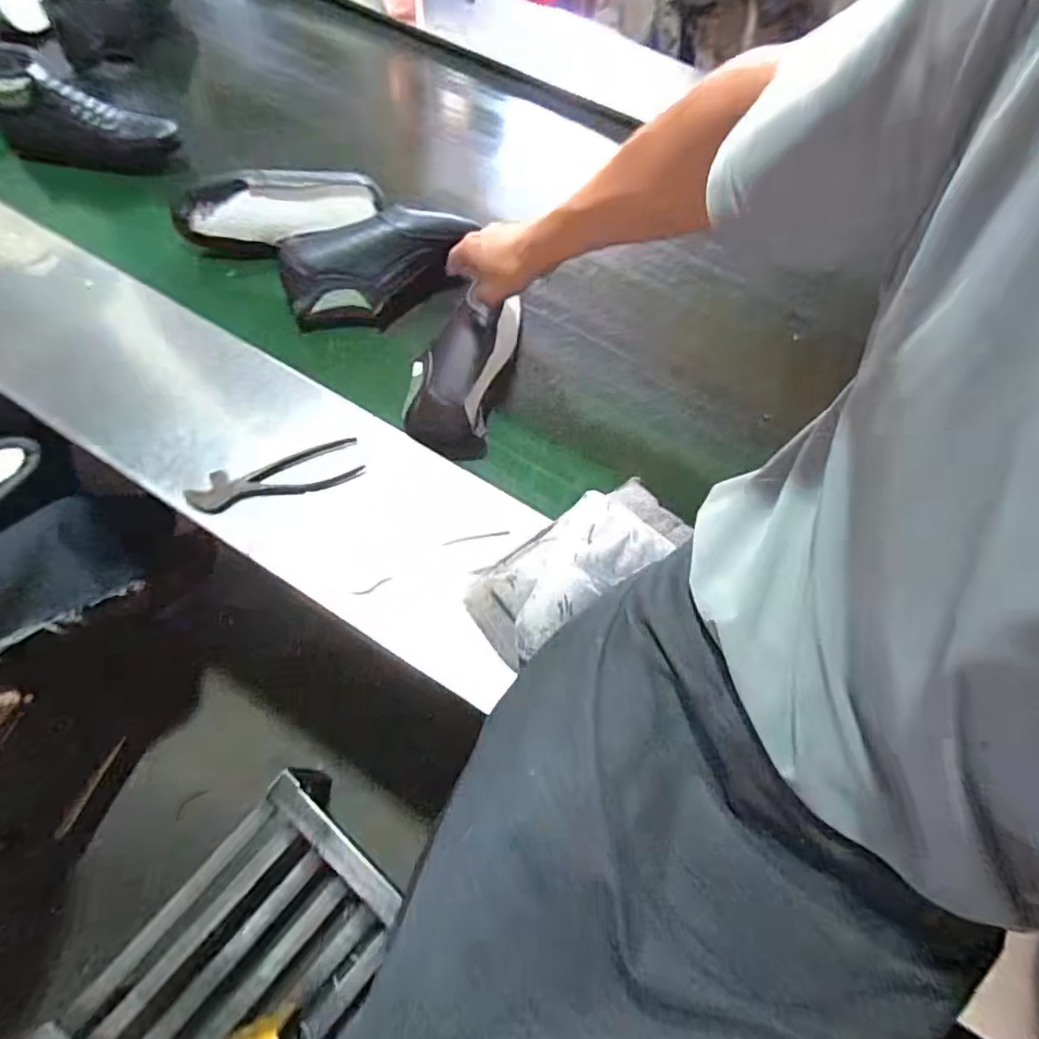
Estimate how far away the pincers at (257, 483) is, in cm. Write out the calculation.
Edges: (195, 508), (364, 464)
Actual span: about 20.6 cm
Span in the image = sqrt((364 - 195)^2 + (508 - 464)^2) = 175 px
Focal length: about 580 px
Distance from the camera = focal length * actual span / span in the image = 580 * 20.6 / 175 = 68.3 cm
